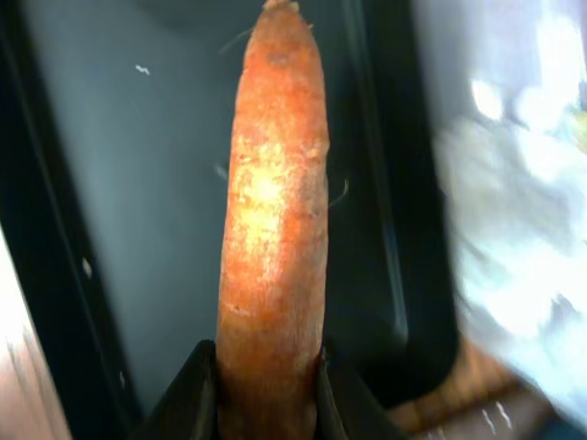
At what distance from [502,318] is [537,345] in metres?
0.020

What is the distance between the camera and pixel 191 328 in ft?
0.666

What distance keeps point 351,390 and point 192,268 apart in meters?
0.145

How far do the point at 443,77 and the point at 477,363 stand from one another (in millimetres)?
178

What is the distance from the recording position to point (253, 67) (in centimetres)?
8.4

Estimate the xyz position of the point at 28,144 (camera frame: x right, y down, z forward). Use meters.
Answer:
(-0.120, -0.034, 0.169)

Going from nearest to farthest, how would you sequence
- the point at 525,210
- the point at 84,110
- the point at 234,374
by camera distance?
1. the point at 234,374
2. the point at 84,110
3. the point at 525,210

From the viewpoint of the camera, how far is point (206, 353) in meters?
0.083

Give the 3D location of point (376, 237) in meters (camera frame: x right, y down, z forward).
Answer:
(0.045, 0.010, 0.225)

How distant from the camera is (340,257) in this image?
0.221 meters

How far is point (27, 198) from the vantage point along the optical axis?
0.547 ft

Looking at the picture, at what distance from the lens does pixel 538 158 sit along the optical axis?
196 mm

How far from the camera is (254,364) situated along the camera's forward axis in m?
0.078

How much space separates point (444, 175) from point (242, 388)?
0.169 m

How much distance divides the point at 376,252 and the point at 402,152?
5.6 centimetres

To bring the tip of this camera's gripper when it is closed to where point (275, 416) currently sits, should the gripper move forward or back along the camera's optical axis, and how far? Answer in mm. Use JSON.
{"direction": "back", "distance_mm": 17}

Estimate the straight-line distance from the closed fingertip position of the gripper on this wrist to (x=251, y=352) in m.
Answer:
0.018

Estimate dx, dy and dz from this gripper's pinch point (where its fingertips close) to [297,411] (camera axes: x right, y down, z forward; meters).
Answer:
(0.010, 0.004, -0.015)

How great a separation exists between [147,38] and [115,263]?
0.354 ft

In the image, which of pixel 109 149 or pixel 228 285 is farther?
pixel 109 149

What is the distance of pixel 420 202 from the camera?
0.211 m

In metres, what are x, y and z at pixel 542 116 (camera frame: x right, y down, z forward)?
(0.145, -0.061, 0.244)

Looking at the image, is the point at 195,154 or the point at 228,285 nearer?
the point at 228,285

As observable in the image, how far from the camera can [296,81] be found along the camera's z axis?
81 millimetres

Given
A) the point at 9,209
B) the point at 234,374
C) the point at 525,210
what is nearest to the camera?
the point at 234,374

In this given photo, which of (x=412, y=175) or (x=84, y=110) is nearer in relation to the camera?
(x=84, y=110)

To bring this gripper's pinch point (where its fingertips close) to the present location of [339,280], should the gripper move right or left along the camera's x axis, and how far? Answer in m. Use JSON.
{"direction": "right", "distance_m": 0.034}
